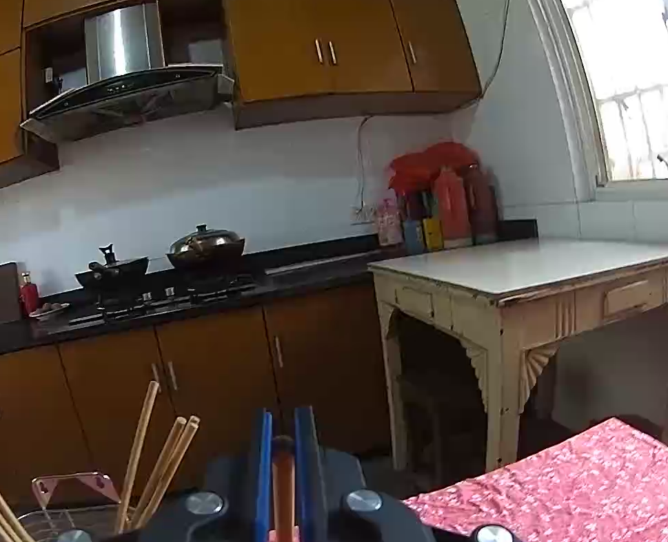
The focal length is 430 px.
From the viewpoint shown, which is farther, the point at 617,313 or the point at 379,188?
the point at 379,188

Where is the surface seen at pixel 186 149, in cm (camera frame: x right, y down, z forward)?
(-66.0, -57.5, 181.3)

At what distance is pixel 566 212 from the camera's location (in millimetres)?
1449

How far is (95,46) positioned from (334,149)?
1.197m

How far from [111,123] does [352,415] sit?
5.238 ft

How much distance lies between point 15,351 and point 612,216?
2.127 m

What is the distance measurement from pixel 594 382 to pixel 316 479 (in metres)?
1.697

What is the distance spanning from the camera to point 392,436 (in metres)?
1.481

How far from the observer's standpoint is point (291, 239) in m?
1.960

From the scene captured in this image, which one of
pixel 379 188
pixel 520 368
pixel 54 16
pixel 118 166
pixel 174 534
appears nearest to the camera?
pixel 174 534

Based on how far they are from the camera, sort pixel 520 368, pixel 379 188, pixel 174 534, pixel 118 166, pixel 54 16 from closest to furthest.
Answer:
1. pixel 174 534
2. pixel 520 368
3. pixel 54 16
4. pixel 118 166
5. pixel 379 188

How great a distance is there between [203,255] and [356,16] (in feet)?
3.949

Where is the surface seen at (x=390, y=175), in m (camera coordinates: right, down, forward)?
(0.285, -0.473, 2.065)

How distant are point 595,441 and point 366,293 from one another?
1.034 meters

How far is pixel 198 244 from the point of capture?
1.513m

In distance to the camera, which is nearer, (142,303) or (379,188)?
(142,303)

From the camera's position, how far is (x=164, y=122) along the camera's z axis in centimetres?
177.9

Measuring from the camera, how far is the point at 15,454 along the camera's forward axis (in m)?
1.171

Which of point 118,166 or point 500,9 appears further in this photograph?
point 118,166

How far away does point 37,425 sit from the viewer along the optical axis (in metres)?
1.196

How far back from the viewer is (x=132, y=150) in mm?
1748

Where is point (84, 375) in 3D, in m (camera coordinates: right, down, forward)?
(-0.852, 0.347, 1.240)

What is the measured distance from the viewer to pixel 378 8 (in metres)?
1.620
